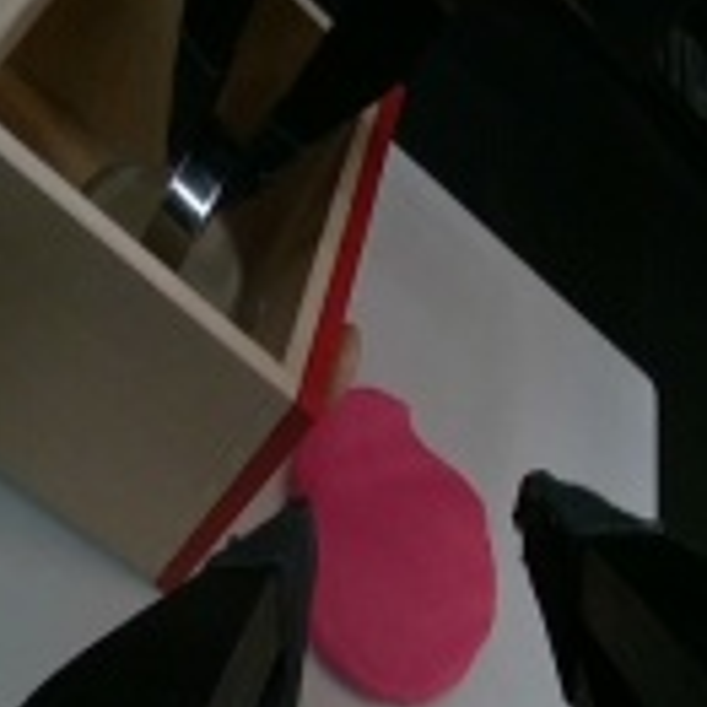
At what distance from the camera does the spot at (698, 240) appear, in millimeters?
617 mm
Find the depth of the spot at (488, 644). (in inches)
13 in
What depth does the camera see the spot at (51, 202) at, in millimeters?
188 mm
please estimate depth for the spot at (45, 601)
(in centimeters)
25 cm
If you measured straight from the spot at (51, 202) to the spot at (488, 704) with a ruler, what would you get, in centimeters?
22 cm
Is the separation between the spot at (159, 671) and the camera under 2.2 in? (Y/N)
N
